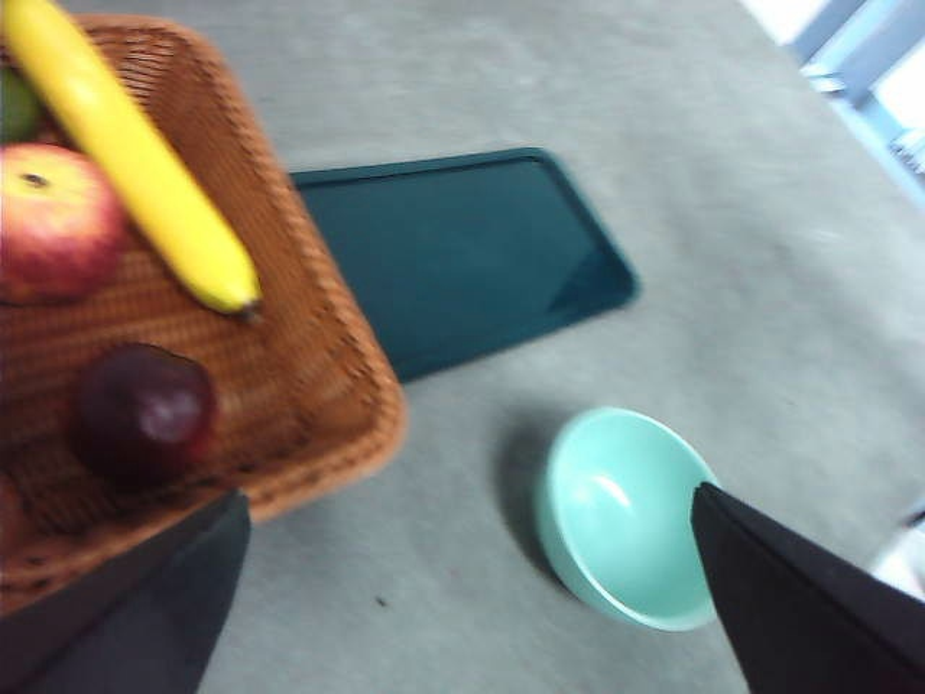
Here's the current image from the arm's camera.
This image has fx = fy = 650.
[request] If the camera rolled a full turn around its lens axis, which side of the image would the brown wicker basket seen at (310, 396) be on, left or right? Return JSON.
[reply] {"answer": "left"}
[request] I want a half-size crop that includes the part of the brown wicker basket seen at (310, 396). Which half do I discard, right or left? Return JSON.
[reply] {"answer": "right"}
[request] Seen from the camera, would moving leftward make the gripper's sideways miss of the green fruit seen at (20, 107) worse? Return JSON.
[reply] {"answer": "no"}
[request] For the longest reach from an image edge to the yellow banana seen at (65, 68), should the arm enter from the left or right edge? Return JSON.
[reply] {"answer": "right"}
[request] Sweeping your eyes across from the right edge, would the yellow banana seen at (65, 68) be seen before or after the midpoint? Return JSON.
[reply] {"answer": "after"}
